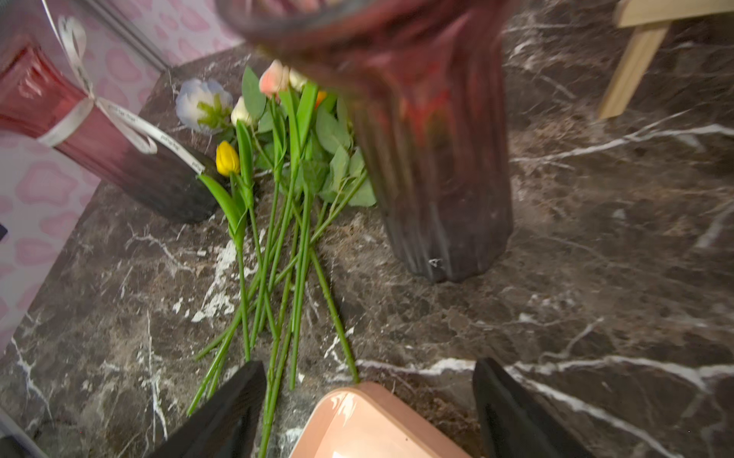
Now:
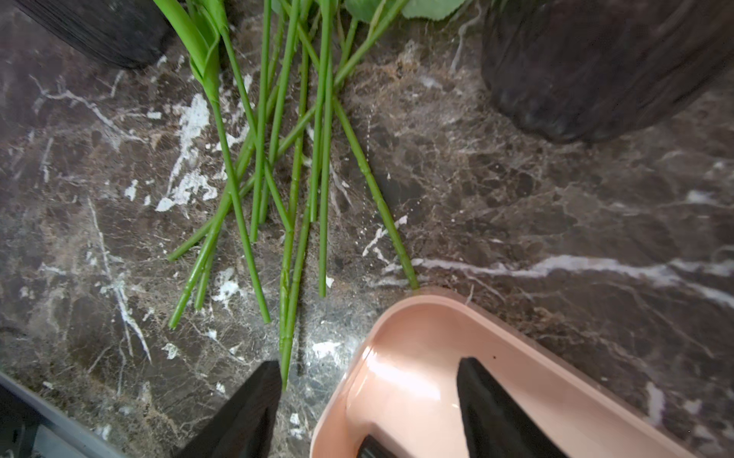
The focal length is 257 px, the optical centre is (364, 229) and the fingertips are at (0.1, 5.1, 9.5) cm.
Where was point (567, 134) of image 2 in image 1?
[436, 278]
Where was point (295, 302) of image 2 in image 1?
[276, 394]
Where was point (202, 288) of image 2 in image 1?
[214, 382]
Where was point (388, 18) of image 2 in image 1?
[342, 203]
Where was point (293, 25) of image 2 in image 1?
[289, 203]
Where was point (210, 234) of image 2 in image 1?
[225, 340]
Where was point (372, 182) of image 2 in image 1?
[331, 304]
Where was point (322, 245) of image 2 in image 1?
[297, 350]
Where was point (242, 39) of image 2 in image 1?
[261, 207]
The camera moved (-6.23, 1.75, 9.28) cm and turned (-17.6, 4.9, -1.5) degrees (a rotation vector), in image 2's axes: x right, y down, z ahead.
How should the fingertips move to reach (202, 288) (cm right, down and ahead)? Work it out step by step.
In image 1: (214, 382)
Lens distortion: small
Corrected for the turn = (214, 382) rotated by (17.6, -4.9, 1.5) degrees = (201, 290)
Shift in y = 290 - 288 = 2 px, too small to triangulate
Depth ≈ 19.7 cm
Right of the camera ≈ -12.4 cm
Down from the camera ≈ 4.2 cm
Offset = (right, down, depth) - fingertips = (-12.4, 4.2, 19.7) - (0.1, 5.1, 9.5) = (-12.5, -0.9, 10.2) cm
Would the fingertips close on that exact spot? no
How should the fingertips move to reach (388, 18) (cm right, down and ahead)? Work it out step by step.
In image 1: (342, 203)
Lens distortion: small, but non-square pixels can throw off triangulation
Depth ≈ 15.8 cm
Right of the camera ≈ 1.5 cm
Down from the camera ≈ -12.2 cm
Offset = (right, down, depth) - fingertips = (1.5, -12.2, 15.8) - (0.1, 5.1, 9.5) = (1.4, -17.3, 6.3) cm
Would the fingertips close on that exact spot? no
